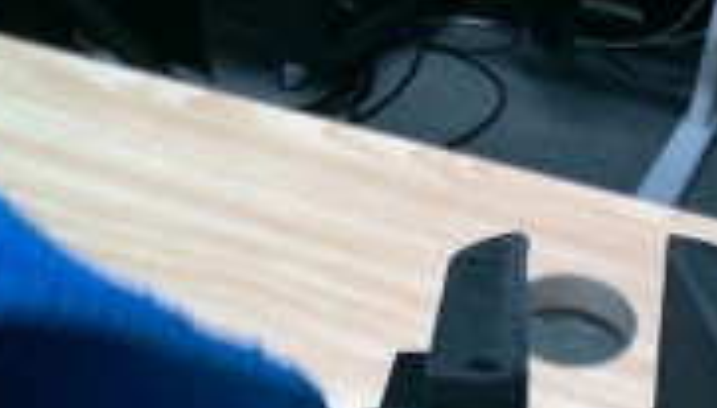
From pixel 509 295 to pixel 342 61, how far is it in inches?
63.71

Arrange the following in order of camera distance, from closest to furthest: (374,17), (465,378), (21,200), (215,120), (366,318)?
(465,378), (366,318), (21,200), (215,120), (374,17)

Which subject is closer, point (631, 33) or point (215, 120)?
point (215, 120)

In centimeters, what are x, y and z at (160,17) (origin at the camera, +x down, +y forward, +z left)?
(-31.1, 158.2, 32.4)

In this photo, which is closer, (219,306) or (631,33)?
(219,306)

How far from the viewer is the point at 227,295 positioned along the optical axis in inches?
13.22

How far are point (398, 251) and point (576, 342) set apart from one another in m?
0.08

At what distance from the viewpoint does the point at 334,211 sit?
1.223 feet

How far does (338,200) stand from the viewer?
380 millimetres

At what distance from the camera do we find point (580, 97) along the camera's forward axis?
1.70 meters

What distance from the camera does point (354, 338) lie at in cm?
31.1

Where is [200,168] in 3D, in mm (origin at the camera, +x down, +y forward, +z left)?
(-15, 405, 68)

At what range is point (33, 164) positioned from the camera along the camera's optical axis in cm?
41.3

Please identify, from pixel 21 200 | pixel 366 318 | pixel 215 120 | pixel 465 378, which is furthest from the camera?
pixel 215 120

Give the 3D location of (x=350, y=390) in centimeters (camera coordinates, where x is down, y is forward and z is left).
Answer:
(6.3, 29.2, 0.2)

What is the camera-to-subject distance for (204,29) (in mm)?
1564

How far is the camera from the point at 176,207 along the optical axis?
0.38 m

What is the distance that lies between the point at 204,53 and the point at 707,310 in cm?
155.6

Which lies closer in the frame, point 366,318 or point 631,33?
point 366,318

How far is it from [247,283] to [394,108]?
4.452 ft

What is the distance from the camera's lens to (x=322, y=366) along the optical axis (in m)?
0.30

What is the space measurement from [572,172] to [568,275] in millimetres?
1189

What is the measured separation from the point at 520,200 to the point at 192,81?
4.239ft
